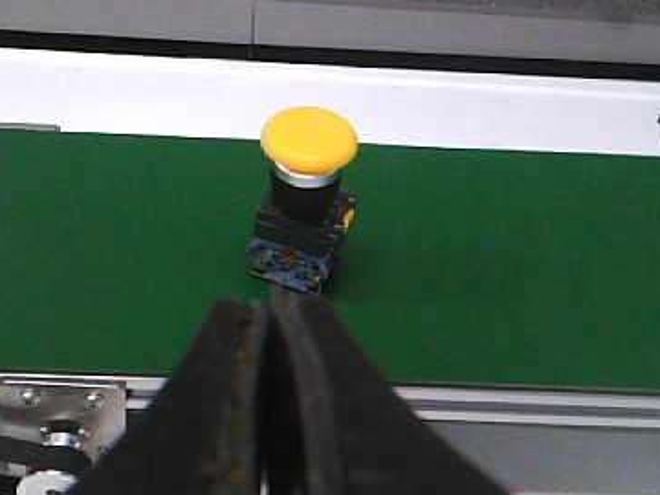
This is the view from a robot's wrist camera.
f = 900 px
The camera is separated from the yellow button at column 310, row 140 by 34 cm.
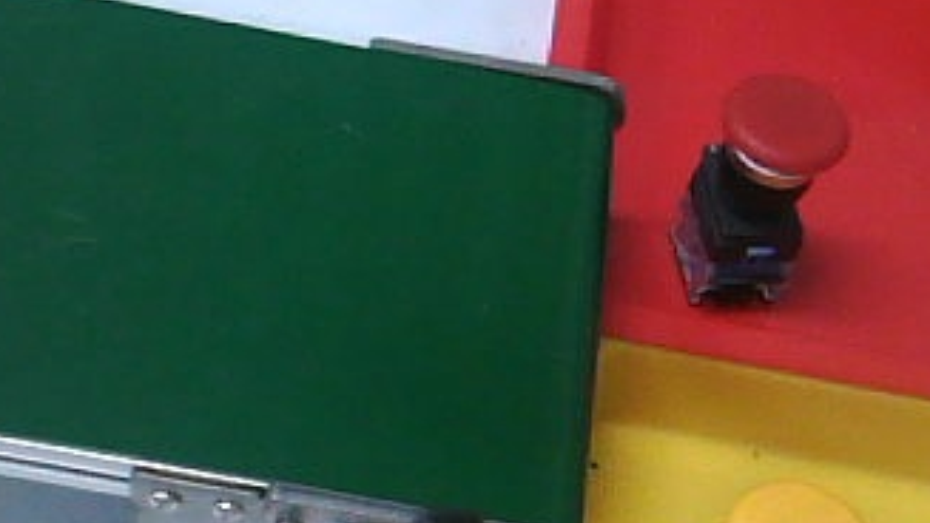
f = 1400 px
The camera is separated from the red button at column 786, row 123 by 41 cm.
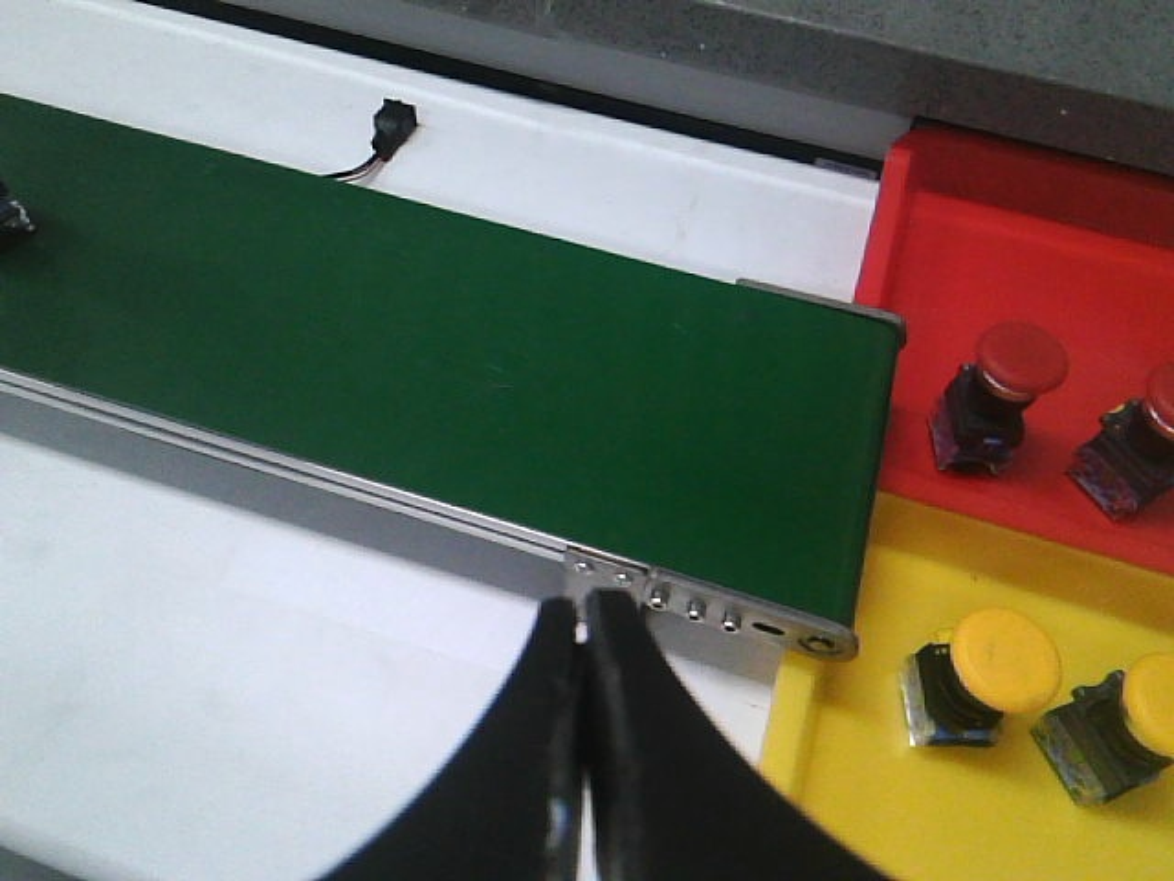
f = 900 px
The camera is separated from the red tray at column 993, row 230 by 53 cm.
